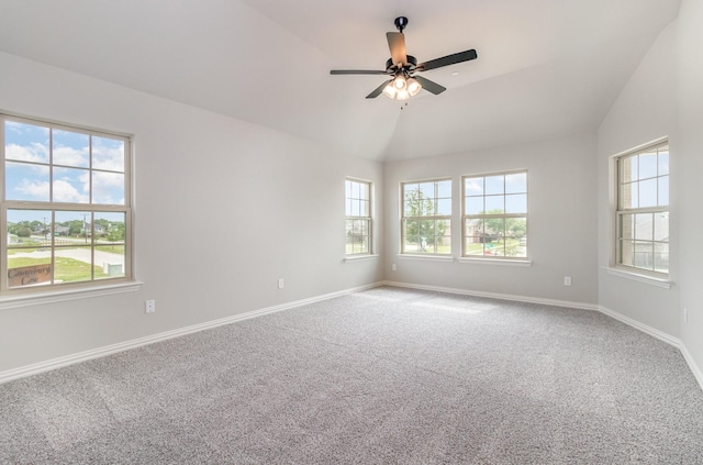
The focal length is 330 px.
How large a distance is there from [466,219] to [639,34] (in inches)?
126

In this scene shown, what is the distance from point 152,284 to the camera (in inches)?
137

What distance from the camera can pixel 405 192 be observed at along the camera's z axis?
659 cm

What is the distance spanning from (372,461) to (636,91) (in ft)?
15.0

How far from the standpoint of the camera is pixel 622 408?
220 cm

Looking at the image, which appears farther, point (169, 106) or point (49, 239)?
point (169, 106)

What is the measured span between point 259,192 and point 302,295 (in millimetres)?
1681

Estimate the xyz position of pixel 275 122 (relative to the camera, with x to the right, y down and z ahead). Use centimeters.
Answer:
(-104, -149, 454)

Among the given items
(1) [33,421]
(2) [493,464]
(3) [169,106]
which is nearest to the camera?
(2) [493,464]

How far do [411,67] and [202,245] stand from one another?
294cm

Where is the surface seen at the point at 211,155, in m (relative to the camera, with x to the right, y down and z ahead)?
(-1.66, -0.91, 3.96)

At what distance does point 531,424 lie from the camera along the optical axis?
6.62 ft

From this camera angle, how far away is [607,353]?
314 centimetres

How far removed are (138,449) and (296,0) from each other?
11.3 ft

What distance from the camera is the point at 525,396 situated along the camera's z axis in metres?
2.36

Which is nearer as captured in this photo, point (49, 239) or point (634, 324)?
point (49, 239)

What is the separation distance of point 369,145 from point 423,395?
4504 mm

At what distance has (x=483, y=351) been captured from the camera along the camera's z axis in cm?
319

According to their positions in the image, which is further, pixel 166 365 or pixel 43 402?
pixel 166 365

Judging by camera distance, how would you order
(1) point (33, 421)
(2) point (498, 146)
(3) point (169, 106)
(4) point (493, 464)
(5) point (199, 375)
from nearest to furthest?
1. (4) point (493, 464)
2. (1) point (33, 421)
3. (5) point (199, 375)
4. (3) point (169, 106)
5. (2) point (498, 146)

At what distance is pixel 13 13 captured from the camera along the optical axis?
2.42m

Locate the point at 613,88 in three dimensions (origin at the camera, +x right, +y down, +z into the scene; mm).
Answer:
(3132, -1720, 3988)

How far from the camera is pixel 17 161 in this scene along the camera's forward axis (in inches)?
109
